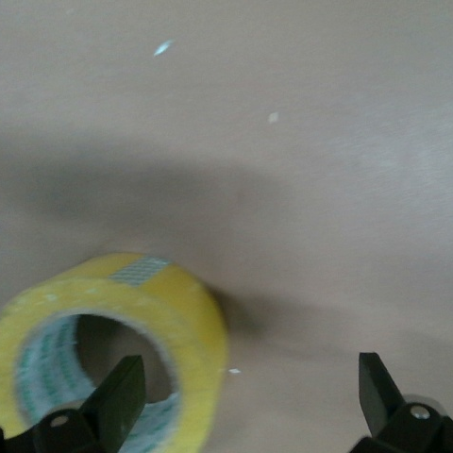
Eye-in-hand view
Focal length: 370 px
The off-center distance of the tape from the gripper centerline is 10.8cm to the left.
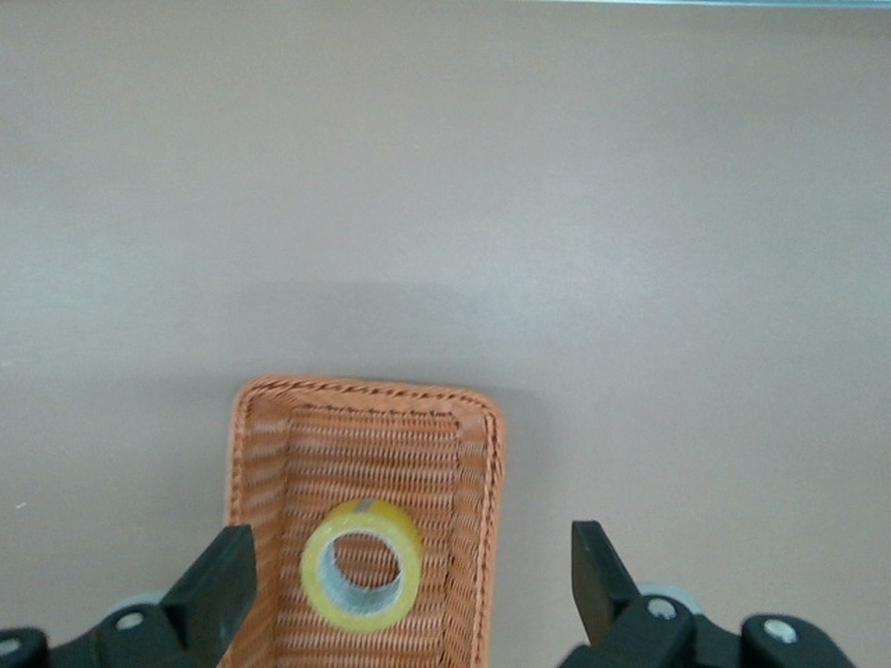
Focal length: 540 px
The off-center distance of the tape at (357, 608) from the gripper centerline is 7.3cm to the left.
